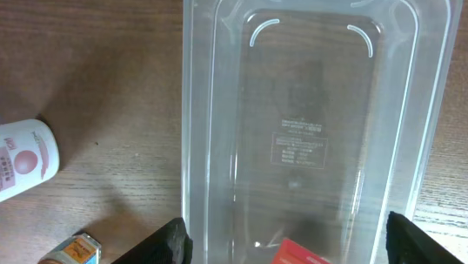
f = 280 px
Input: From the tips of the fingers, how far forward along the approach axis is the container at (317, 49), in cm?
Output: 17
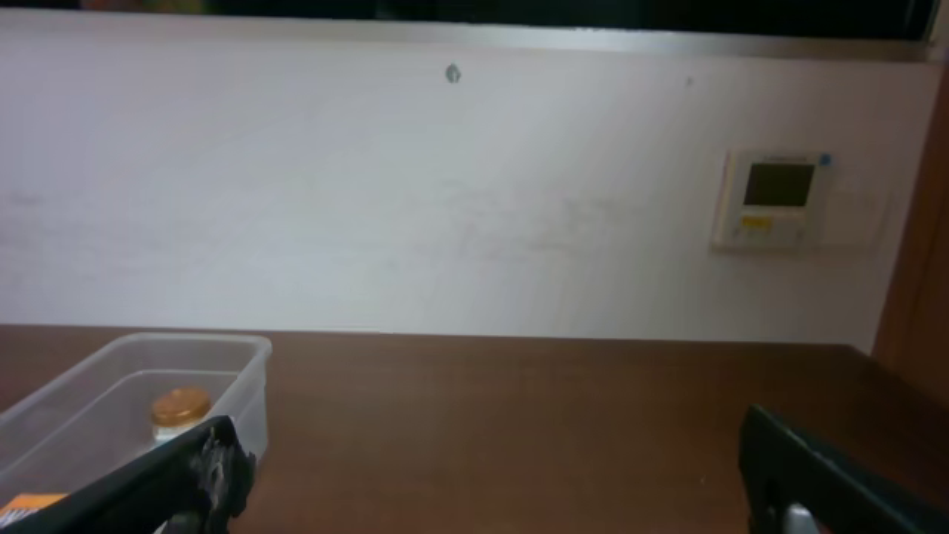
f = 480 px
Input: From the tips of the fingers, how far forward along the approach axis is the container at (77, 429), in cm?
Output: 20
